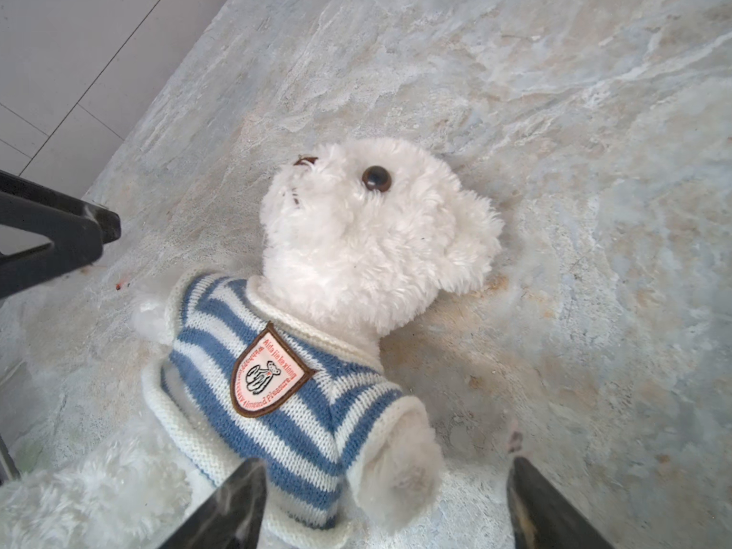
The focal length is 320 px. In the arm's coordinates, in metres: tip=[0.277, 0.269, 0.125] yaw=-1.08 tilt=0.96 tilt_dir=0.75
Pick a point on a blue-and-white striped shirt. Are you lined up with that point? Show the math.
Blue-and-white striped shirt: pixel (286, 411)
Going straight down, the gripper lands at: (416, 471)
Gap right in the picture ≈ -0.054 m
Gap up in the picture ≈ 0.023 m
Picture right, in the arm's axes = (cos(yaw), sin(yaw)) = (cos(-1.08), sin(-1.08)) = (0.471, -0.882)
Picture up, in the arm's axes = (-sin(yaw), cos(yaw)) = (0.882, 0.471)
Move = gap right * picture right + gap up * picture up = -0.054 * (0.471, -0.882) + 0.023 * (0.882, 0.471) = (-0.005, 0.058) m
Goal = tip + move = (0.277, 0.269) + (-0.005, 0.058) = (0.272, 0.327) m
Length of the move = sqrt((-0.005)^2 + 0.058^2) = 0.058 m
Lined up (within 0.02 m)? 0.058 >= 0.02, so no
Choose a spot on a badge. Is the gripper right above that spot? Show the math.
Badge: pixel (266, 372)
Going straight down, the gripper lands at: (416, 471)
Gap right in the picture ≈ -0.064 m
Gap up in the picture ≈ 0.039 m
Picture right, in the arm's axes = (cos(yaw), sin(yaw)) = (cos(-1.08), sin(-1.08)) = (0.471, -0.882)
Picture up, in the arm's axes = (-sin(yaw), cos(yaw)) = (0.882, 0.471)
Move = gap right * picture right + gap up * picture up = -0.064 * (0.471, -0.882) + 0.039 * (0.882, 0.471) = (0.004, 0.075) m
Goal = tip + move = (0.277, 0.269) + (0.004, 0.075) = (0.281, 0.344) m
Length of the move = sqrt(0.004^2 + 0.075^2) = 0.075 m
Lined up (within 0.02 m)? 0.075 >= 0.02, so no
